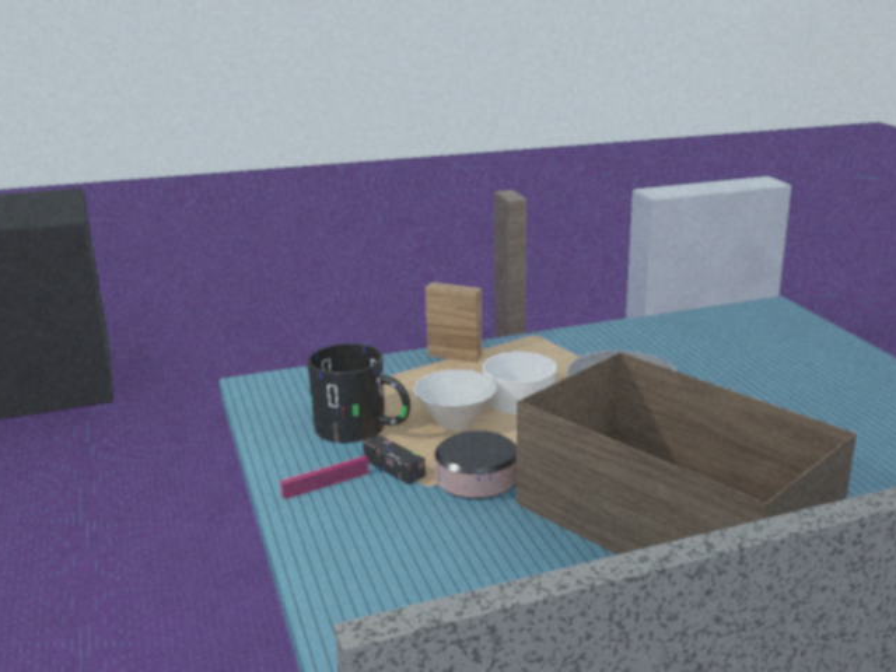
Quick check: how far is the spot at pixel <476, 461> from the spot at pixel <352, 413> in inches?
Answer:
6.6 in
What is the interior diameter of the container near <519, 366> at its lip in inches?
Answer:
3.2 in
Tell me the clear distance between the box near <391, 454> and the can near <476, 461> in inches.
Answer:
0.4 in
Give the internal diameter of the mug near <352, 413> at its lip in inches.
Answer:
2.9 in
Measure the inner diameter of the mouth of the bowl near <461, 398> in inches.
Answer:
3.5 in
